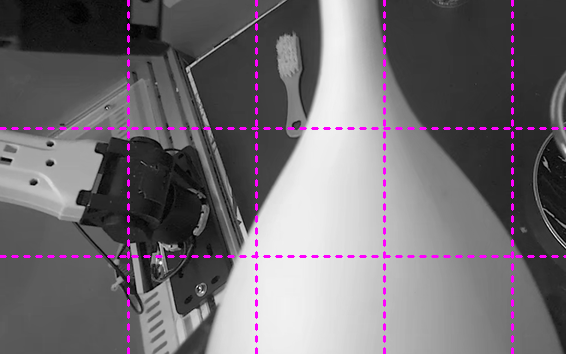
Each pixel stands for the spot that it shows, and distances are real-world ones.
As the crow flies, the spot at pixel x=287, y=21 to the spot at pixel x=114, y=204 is 14.3 inches.
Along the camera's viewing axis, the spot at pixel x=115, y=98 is 29.4 inches out.
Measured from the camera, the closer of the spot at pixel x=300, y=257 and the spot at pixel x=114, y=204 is the spot at pixel x=300, y=257.
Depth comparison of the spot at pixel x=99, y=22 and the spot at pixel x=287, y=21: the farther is the spot at pixel x=287, y=21.
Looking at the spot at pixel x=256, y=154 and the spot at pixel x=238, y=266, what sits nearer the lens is the spot at pixel x=238, y=266.
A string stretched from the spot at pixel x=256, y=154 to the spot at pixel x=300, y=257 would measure 19.6 inches.
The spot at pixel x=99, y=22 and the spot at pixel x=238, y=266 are 3.4 inches apart.
